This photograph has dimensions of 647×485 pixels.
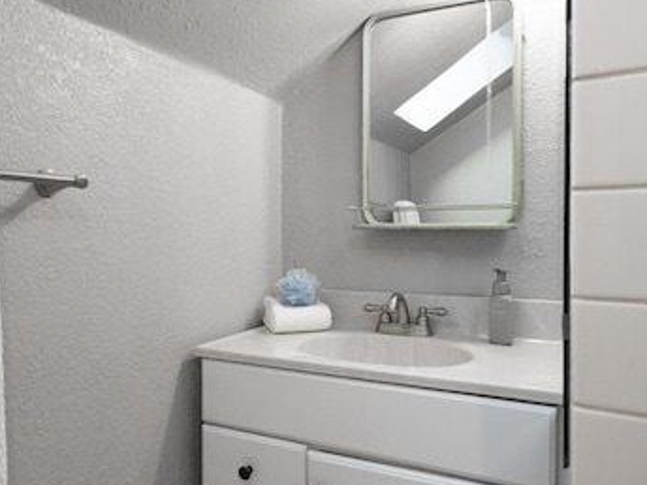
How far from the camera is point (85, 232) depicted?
3.43 feet

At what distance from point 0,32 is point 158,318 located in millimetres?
683

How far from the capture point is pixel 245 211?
5.14 ft

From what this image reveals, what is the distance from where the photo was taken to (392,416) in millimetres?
1062

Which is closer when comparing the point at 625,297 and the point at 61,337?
the point at 625,297

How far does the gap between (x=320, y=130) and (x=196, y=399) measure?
0.91 metres

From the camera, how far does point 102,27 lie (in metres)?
1.07

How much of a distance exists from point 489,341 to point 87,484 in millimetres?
1019

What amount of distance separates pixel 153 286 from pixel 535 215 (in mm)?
1018

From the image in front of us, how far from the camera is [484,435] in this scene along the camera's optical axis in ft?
3.24

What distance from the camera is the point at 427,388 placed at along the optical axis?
3.40ft

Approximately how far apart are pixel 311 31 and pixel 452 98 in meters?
0.45

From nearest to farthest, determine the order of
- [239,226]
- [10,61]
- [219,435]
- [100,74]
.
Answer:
1. [10,61]
2. [100,74]
3. [219,435]
4. [239,226]

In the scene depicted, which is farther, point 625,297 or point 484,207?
point 484,207

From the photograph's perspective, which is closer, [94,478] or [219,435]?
[94,478]

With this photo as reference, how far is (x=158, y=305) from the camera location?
1.24m

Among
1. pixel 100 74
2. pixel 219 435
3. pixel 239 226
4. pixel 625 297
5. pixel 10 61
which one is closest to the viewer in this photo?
pixel 625 297

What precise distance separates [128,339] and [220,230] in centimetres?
43

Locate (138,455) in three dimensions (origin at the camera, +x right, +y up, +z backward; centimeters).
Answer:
(-43, -49, -117)

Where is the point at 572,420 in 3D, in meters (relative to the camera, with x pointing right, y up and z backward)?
(0.27, -0.19, -0.58)

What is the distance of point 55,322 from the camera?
99 centimetres

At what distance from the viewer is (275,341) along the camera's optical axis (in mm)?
1413

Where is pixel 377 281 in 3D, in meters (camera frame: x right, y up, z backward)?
(0.16, -0.12, -1.61)
